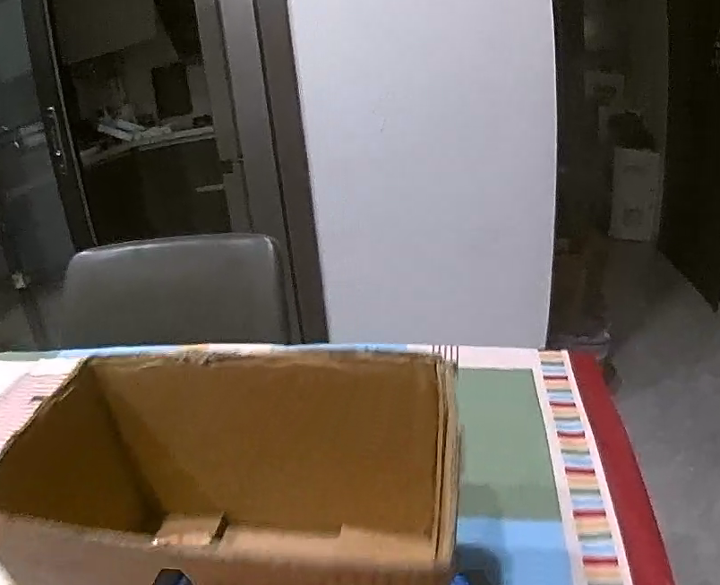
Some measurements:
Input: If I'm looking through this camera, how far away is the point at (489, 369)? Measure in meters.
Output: About 0.571m.
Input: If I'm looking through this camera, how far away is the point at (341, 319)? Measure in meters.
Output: About 1.518m.
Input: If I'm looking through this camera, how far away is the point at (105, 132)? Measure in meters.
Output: About 3.390m.
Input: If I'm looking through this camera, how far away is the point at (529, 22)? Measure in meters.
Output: About 1.132m.
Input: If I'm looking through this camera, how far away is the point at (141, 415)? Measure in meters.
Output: About 0.343m.
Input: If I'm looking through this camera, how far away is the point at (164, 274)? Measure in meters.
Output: About 0.743m.
